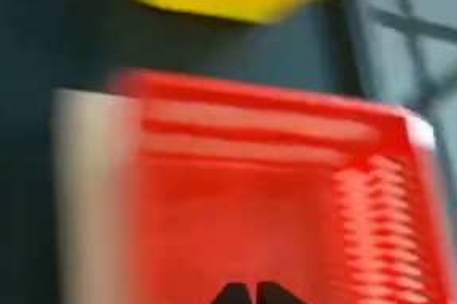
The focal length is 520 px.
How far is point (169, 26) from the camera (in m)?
0.334
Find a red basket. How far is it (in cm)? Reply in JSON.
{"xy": [282, 183], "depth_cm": 28.4}
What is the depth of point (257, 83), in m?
0.352
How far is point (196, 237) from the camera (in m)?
0.258
